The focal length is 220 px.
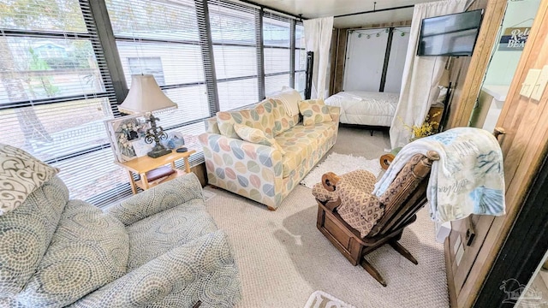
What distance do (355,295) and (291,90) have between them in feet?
9.38

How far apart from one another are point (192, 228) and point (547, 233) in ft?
5.39

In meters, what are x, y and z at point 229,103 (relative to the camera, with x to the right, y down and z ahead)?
(-0.62, -0.69, 3.03)

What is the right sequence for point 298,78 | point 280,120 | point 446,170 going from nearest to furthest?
point 446,170, point 280,120, point 298,78

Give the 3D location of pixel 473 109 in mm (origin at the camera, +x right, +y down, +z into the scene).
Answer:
(1833, -406, 2025)

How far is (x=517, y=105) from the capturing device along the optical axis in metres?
1.02

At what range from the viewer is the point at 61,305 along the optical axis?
0.75 metres

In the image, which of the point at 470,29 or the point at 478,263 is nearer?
the point at 478,263

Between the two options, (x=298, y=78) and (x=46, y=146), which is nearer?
(x=46, y=146)

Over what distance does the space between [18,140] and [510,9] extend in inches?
144

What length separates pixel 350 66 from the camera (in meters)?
6.09

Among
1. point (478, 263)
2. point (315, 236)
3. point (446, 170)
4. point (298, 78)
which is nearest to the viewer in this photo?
point (446, 170)

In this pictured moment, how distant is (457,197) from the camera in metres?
0.95

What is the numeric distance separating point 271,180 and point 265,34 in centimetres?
251

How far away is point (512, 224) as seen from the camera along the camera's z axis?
936mm

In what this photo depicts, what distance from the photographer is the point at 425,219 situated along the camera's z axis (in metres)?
2.06

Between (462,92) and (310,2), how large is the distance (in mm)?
2248

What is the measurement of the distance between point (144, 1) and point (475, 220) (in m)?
2.89

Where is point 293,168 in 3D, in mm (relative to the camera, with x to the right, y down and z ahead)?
(200, 156, 2285)

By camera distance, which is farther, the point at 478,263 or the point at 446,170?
the point at 478,263

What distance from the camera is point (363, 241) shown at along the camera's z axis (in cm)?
143

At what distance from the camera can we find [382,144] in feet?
12.2

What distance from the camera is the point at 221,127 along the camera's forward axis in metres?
2.25
